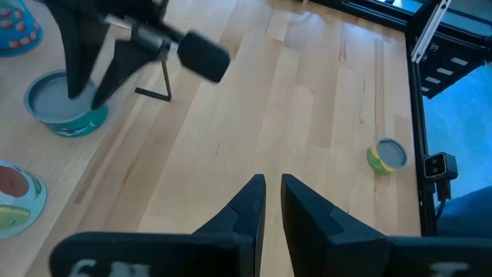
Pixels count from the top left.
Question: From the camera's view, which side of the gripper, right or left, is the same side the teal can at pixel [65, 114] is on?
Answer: left

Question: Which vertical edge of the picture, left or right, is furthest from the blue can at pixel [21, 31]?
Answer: right

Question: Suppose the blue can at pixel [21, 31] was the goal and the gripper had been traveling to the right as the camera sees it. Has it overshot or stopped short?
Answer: overshot

